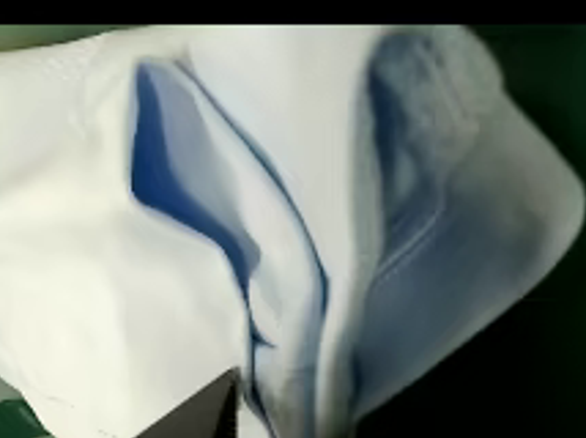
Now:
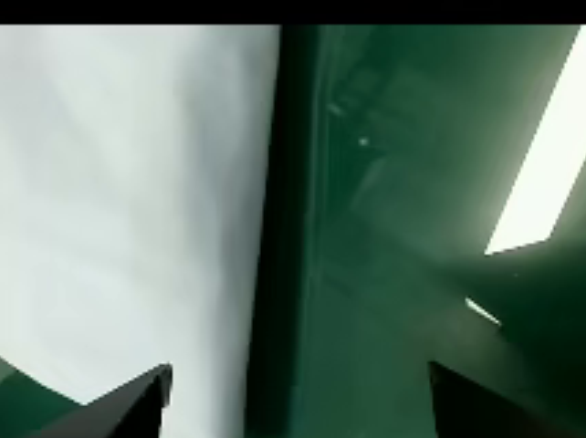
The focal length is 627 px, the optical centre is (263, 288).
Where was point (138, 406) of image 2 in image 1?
on the gripper
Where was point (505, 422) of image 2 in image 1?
on the gripper
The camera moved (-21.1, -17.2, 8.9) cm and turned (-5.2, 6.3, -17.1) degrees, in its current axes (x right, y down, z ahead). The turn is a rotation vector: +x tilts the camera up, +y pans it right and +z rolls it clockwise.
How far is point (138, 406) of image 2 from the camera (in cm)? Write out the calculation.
Same point in image 1: it moves with the camera, so can't triangulate
Depth: about 14.3 cm
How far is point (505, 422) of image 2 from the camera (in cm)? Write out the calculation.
Same point in image 1: it moves with the camera, so can't triangulate
Depth: about 12.5 cm
